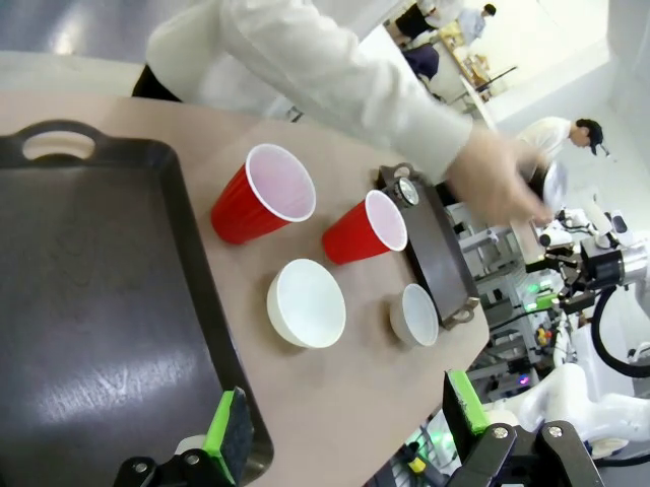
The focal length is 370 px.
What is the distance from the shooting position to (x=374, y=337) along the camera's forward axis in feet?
1.929

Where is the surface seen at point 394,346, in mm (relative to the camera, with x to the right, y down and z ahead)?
(136, 166, 620)

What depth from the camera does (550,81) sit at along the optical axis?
2.885 metres

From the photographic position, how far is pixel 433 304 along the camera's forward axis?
74.2 cm

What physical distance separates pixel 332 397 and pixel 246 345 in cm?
15.1

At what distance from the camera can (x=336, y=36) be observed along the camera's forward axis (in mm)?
320

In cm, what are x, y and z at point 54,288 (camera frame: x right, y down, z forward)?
(-23.9, 3.4, 27.6)

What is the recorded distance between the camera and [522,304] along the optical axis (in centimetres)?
206.9

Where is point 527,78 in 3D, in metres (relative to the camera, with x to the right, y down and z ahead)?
(2.154, -1.767, 3.048)

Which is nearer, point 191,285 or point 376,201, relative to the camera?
point 191,285

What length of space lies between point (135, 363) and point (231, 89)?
441mm

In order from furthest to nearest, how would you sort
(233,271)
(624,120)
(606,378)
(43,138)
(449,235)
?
(624,120) → (606,378) → (449,235) → (233,271) → (43,138)

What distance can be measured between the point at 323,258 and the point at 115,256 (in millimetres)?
320

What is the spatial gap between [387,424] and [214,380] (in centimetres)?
30.8

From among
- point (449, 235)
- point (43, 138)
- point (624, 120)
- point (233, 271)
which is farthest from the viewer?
point (624, 120)

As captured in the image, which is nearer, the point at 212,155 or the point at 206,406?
the point at 206,406

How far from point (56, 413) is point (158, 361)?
118mm

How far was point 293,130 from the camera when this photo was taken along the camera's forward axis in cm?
65.1

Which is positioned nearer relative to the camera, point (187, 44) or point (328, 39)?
point (328, 39)

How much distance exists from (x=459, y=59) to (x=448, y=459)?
3.959 meters

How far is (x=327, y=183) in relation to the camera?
0.660 metres

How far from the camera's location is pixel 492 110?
132.03 inches

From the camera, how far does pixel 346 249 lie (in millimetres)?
552
